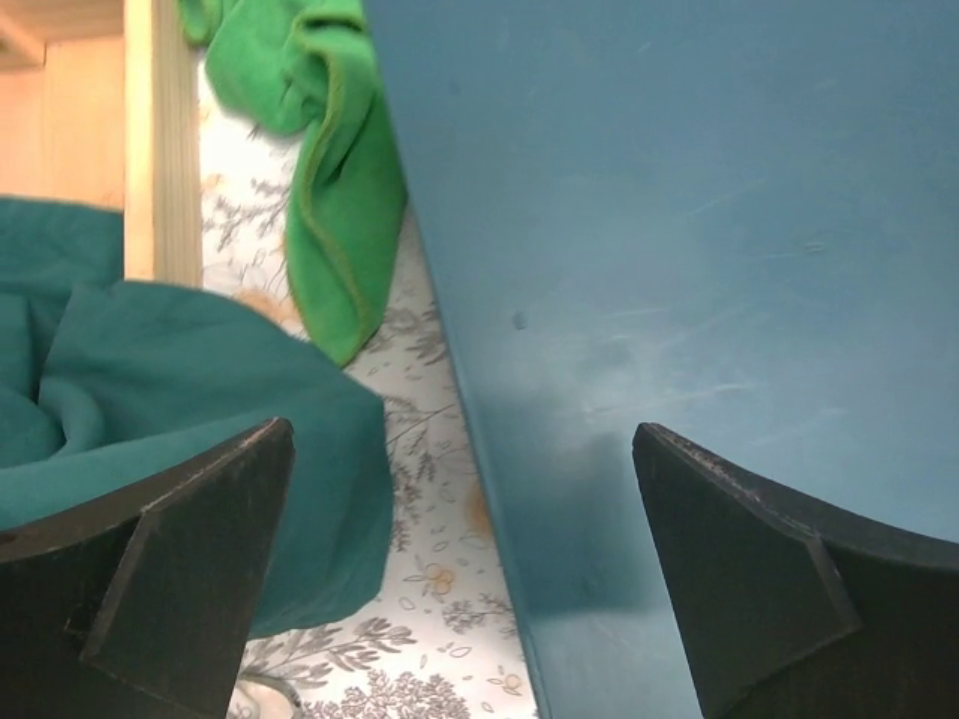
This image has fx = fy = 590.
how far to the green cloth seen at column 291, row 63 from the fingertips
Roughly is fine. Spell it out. Eleven inches
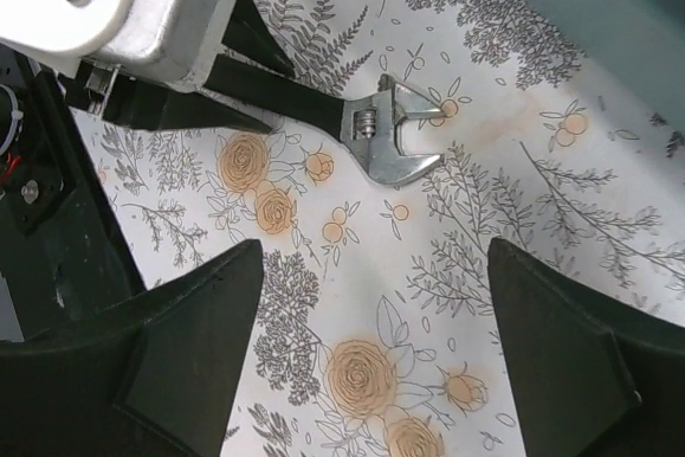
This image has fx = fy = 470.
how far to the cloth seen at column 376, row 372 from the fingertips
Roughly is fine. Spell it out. Four inches
